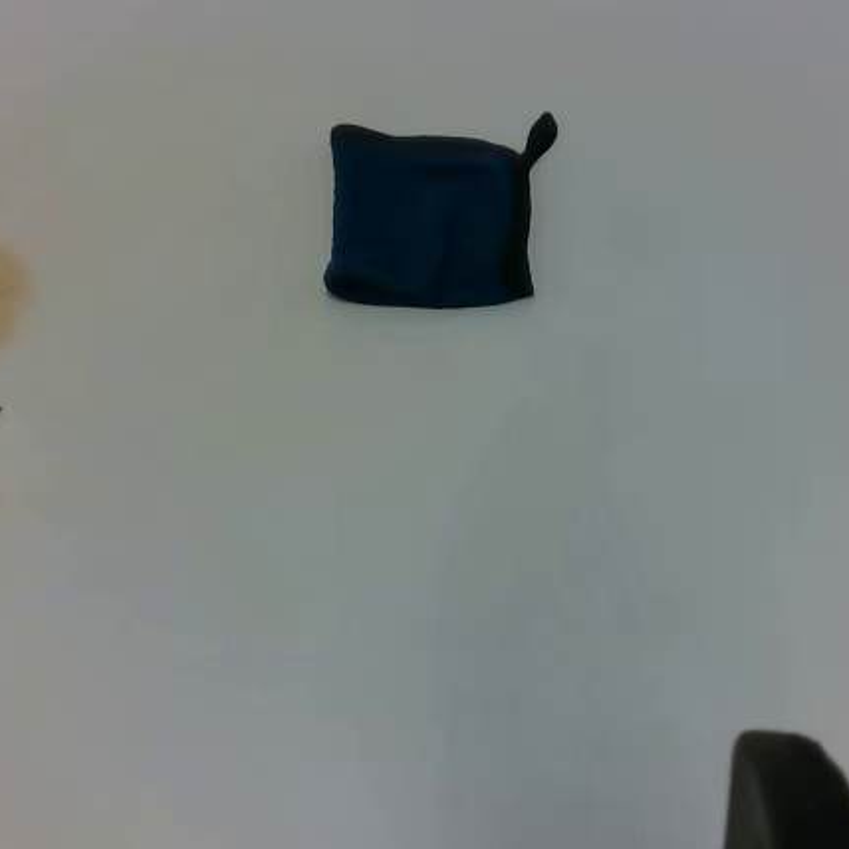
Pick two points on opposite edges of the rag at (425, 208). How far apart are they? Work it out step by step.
True size ~ 10.6 cm
Opposite edges: (331, 204), (531, 213)
Apparent size = sqrt((531 - 331)**2 + (213 - 204)**2) = 200 px
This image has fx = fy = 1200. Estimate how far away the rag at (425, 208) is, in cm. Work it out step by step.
Depth = focal length * true size / apparent size = 1200 * 10.6 / 200 = 63.6 cm
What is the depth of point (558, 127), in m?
0.678
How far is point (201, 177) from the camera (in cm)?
66.0
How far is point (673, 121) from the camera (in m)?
0.681
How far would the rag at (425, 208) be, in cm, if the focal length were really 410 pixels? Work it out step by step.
Depth = focal length * true size / apparent size = 410 * 10.6 / 200 = 21.7 cm
